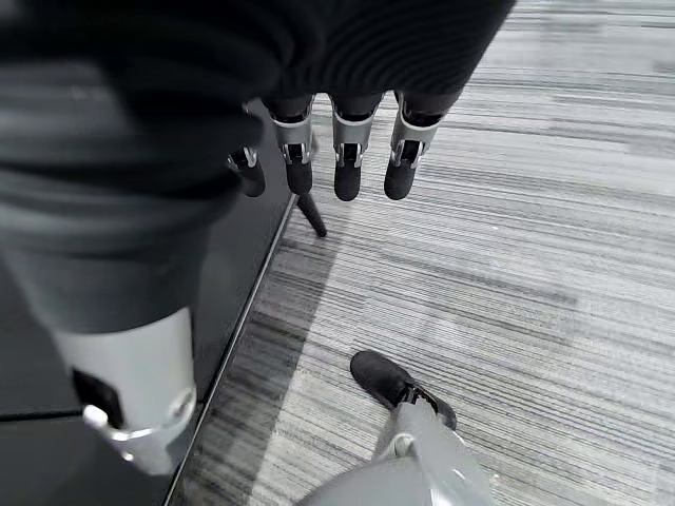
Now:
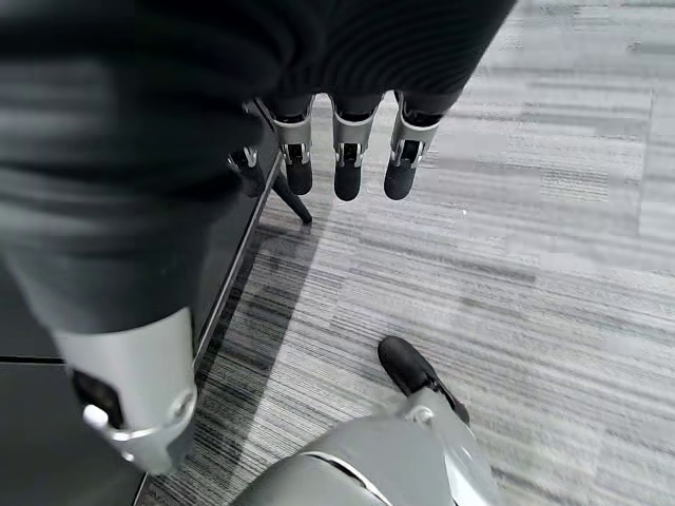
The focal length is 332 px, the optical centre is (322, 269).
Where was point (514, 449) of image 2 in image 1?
[565, 491]
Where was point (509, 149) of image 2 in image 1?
[539, 163]
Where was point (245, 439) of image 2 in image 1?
[254, 480]
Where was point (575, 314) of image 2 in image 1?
[622, 340]
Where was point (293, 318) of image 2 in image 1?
[308, 341]
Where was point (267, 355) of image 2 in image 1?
[279, 382]
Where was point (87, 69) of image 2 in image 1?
on the gripper
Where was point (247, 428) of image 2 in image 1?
[256, 467]
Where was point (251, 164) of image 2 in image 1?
on the gripper
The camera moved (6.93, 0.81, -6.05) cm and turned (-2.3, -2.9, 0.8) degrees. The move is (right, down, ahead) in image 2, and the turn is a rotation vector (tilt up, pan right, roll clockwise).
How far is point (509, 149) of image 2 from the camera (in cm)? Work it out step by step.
Match in image 1: (539, 163)
Lens distortion: small
Corrected for the turn = (539, 163) rotated by (2.3, 2.9, -0.8) degrees = (566, 141)
Disparity in x = 566 - 509 = 57 px
Pixels from centre = 566 - 322 = 244 px
Depth = (focal length · move right - pixels from centre · move ahead) / disparity = (332 · 6.93 - 244 · (-6.05)) / 57 = (2300.76 - (-1476.2)) / 57 = 3776.96 / 57 = 66.3 cm
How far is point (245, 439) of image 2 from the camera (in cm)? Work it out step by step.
Match in image 1: (254, 480)
Lens distortion: small
Corrected for the turn = (254, 480) rotated by (2.3, 2.9, -0.8) degrees = (276, 461)
Disparity in x = 276 - 245 = 31 px
Pixels from centre = 276 - 322 = -46 px
Depth = (focal length · move right - pixels from centre · move ahead) / disparity = (332 · 6.93 - (-46) · (-6.05)) / 31 = (2300.76 - 278.3) / 31 = 2022.46 / 31 = 65.2 cm
